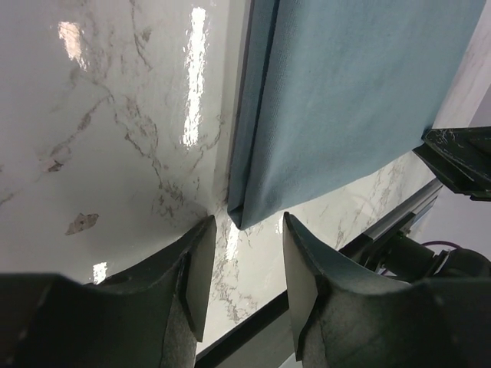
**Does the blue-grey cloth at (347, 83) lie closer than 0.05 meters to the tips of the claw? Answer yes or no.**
no

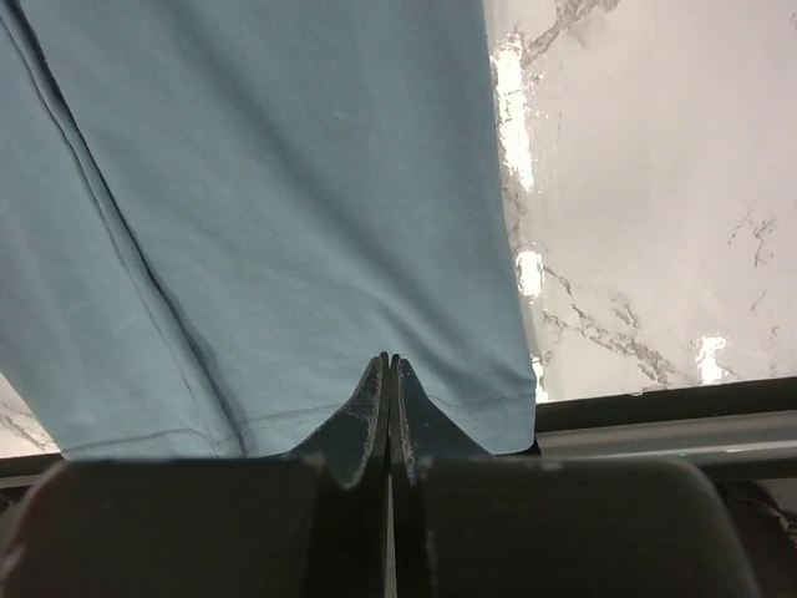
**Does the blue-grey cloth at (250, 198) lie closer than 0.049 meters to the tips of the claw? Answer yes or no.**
no

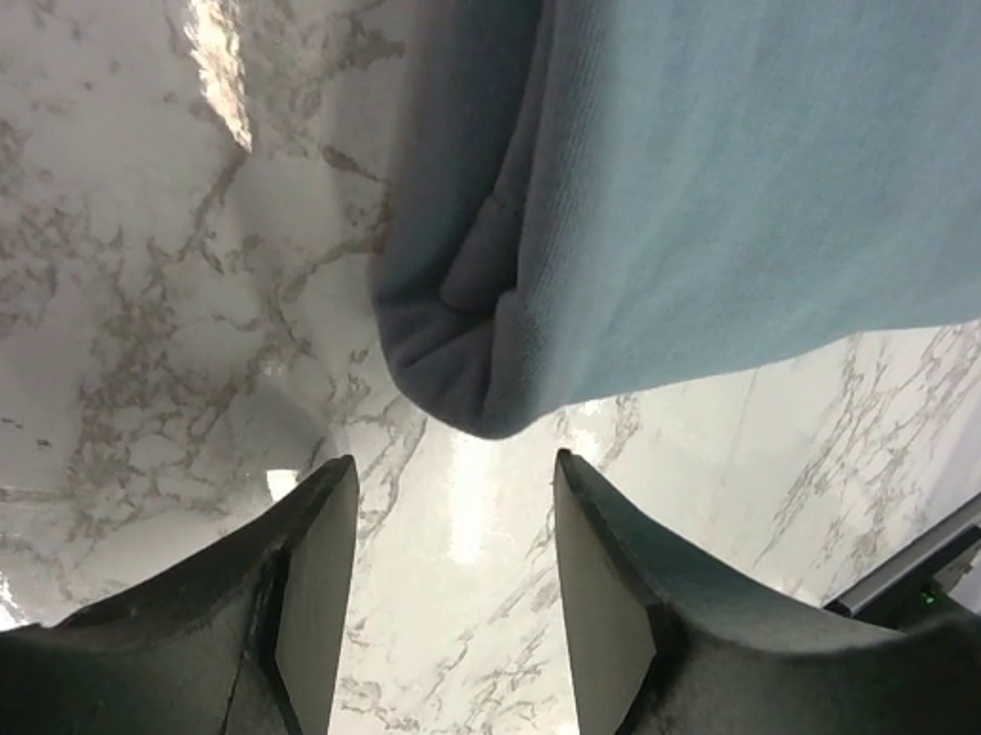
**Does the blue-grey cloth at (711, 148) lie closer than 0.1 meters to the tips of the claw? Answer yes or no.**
yes

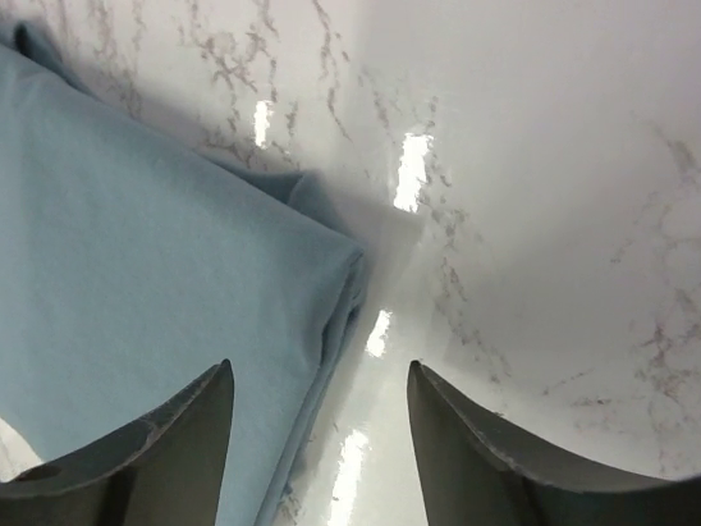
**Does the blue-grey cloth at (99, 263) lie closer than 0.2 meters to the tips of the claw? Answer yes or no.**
yes

